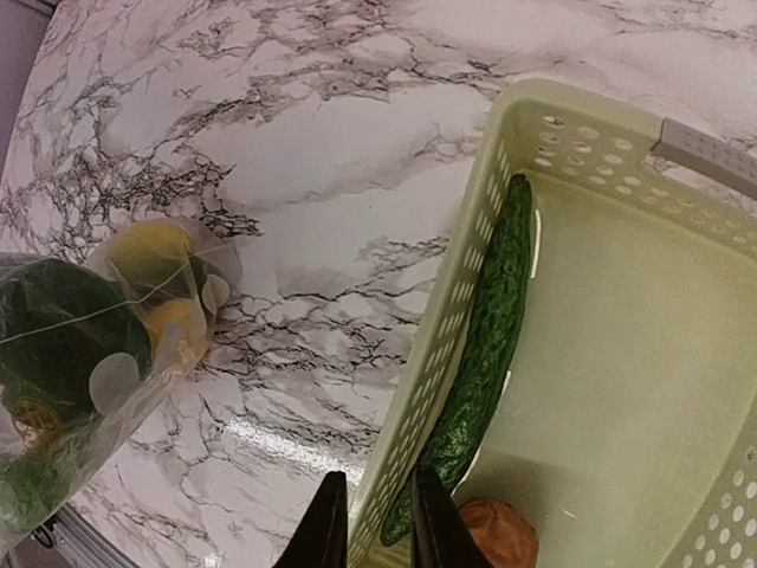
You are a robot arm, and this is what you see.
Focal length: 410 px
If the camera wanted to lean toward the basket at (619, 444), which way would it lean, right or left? right
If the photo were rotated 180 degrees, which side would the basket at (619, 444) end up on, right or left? left
